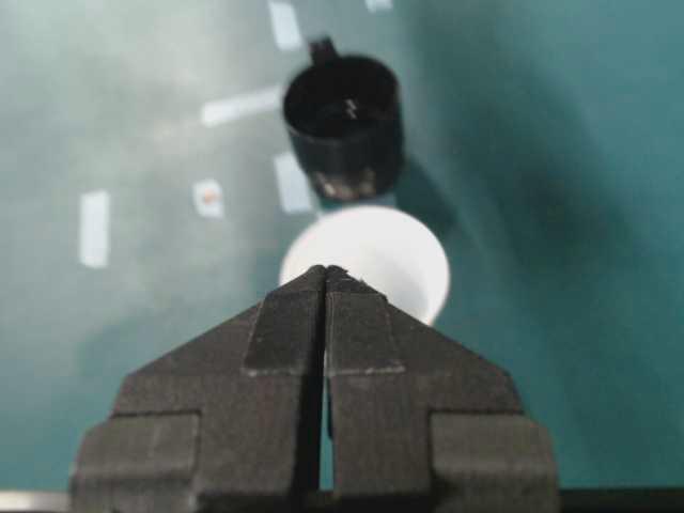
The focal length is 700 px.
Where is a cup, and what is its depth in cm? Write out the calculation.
Pixel: (340, 104)
Opposite edges: (336, 51), (349, 199)
Size in the image = √((349 - 336)² + (199 - 51)²) = 149 px
Real size ≈ 8.8 cm
Distance from the camera = focal length · real size / size in the image = 700 · 8.8 / 149 = 41.3 cm
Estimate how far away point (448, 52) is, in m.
0.487
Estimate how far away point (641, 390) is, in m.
0.352
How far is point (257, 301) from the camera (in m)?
0.412
